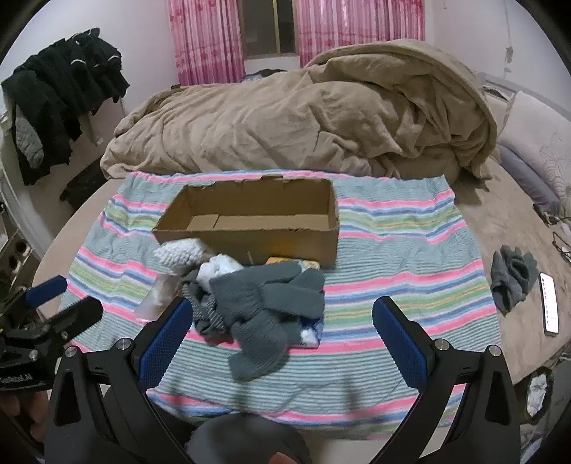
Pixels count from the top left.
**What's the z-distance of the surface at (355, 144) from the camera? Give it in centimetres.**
42.6 cm or so.

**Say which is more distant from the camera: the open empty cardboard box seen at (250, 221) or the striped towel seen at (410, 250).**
The open empty cardboard box lies farther out.

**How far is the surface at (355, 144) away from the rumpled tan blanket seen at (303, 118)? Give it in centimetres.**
About 12.3 cm.

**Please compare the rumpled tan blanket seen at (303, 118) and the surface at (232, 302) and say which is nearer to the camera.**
The surface at (232, 302) is the nearer one.

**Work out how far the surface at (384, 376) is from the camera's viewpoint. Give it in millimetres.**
Estimated at 188 mm.

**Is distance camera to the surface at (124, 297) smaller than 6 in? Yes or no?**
no

